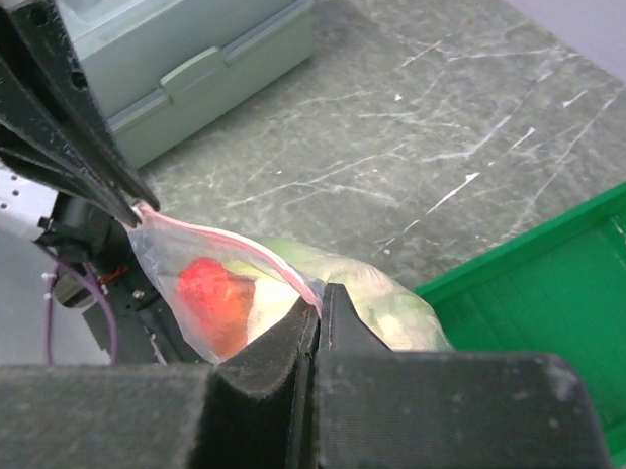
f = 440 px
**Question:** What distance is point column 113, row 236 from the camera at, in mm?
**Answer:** 594 millimetres

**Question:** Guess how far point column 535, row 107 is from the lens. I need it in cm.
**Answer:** 63.6 centimetres

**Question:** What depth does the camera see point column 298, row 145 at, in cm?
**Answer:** 68.1 centimetres

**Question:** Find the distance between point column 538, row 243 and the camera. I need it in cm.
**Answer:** 51.4 centimetres

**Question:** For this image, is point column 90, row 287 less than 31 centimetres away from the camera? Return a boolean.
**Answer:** false

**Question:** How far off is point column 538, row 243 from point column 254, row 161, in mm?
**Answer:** 420 millimetres

